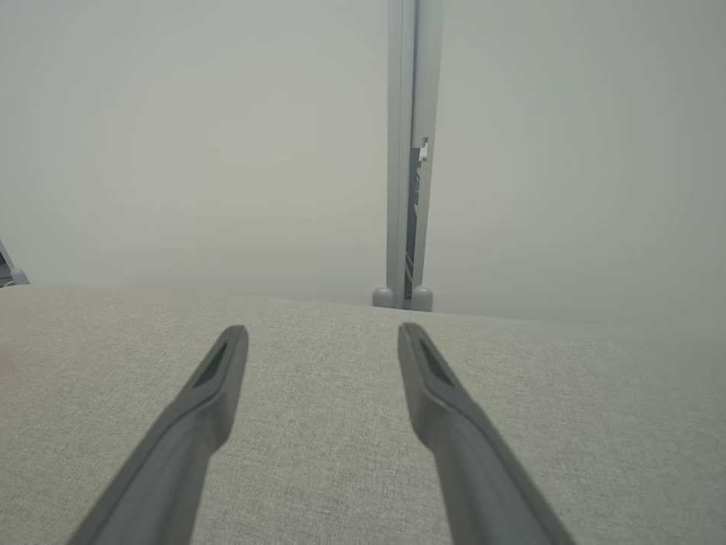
As for the spot at x=244, y=505 and the spot at x=601, y=217, the farther away is the spot at x=601, y=217.
The distance between the lens and the spot at x=391, y=157 is 25.0 inches.
Measured from the camera, the spot at x=141, y=63 is 24.4 inches away.
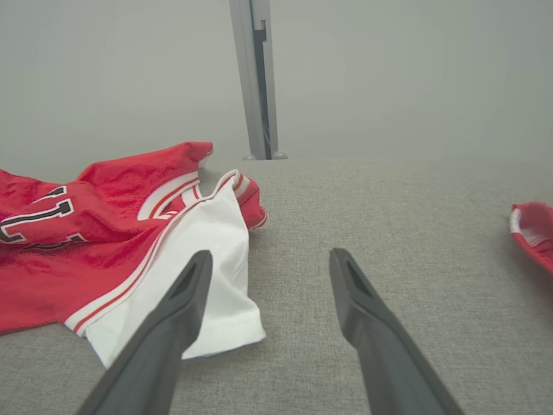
As for the spot at x=160, y=101 and the spot at x=541, y=223, the farther away is the spot at x=160, y=101.
The distance between the lens and the spot at x=212, y=326 is 5.8 inches.
Measured from the camera, the spot at x=51, y=298 is 7.5 inches away.
